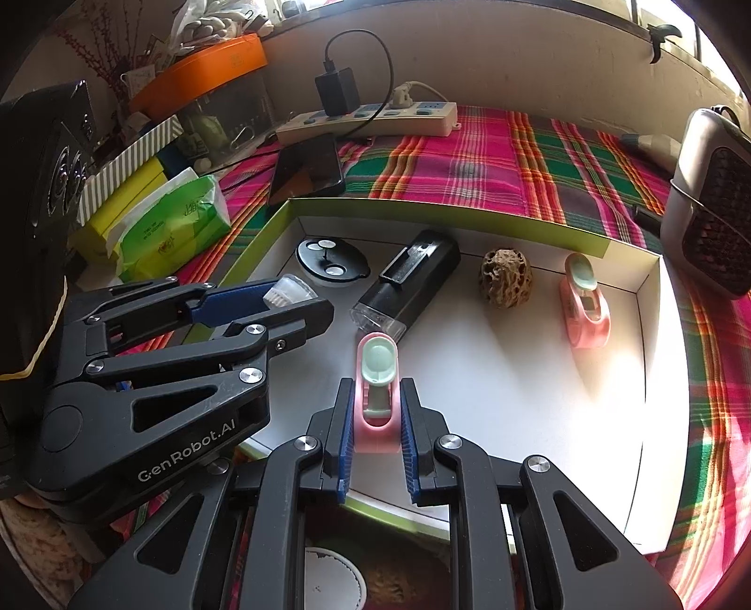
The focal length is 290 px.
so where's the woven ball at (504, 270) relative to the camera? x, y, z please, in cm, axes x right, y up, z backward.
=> [6.1, 2.1, -12.4]
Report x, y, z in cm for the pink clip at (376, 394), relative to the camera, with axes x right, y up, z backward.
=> [0.1, -3.0, -10.7]
